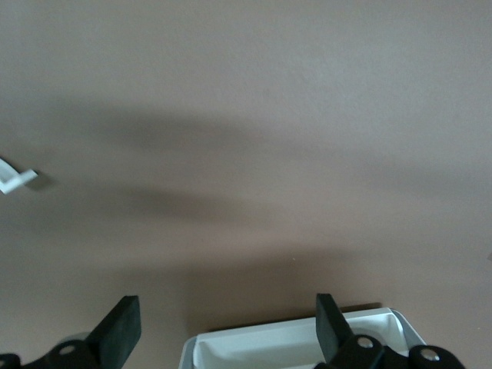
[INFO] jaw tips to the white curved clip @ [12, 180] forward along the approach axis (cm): 15
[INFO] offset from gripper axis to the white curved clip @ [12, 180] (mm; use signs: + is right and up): (-233, 58)
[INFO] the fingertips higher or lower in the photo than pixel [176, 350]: higher
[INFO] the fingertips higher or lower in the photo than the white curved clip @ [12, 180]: lower
